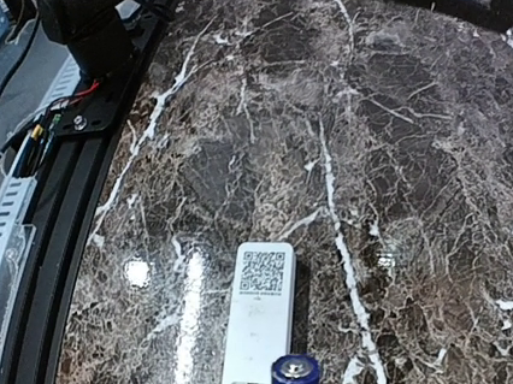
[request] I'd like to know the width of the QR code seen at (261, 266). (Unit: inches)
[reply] About 1 in
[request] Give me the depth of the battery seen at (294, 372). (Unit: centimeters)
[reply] About 8 cm
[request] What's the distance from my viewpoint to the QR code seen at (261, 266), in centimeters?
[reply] About 25 cm
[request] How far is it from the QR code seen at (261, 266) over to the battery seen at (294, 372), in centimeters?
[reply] About 17 cm
